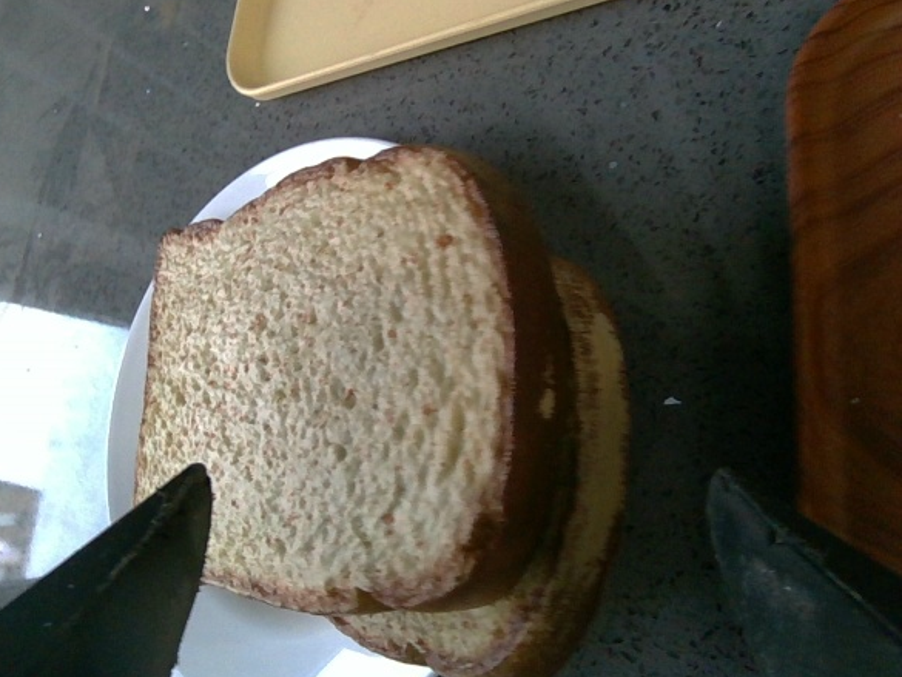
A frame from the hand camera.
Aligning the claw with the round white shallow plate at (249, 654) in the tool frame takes 2.3 in left and 4.5 in down.
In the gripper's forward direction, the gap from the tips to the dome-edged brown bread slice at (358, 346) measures 1.5 in.
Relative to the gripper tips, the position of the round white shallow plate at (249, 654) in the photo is lower.
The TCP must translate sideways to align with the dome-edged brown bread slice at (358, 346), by 0.7 in left.
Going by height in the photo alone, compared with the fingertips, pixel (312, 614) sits lower.
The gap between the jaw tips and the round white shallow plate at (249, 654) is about 5.3 in.
